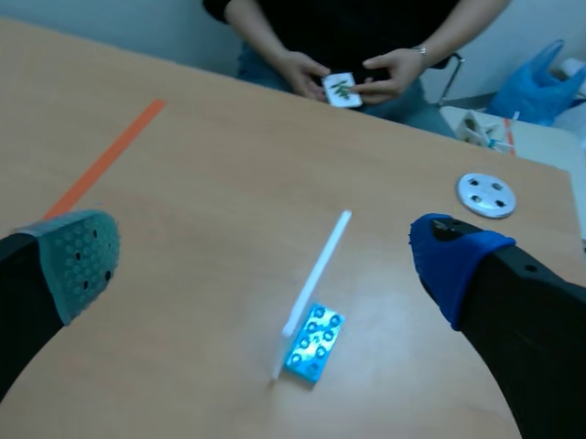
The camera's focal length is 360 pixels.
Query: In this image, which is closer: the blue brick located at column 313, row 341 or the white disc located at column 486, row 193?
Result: The blue brick
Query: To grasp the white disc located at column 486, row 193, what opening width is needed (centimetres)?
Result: 7.9 cm
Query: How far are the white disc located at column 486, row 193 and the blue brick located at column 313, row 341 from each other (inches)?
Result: 12.2 in
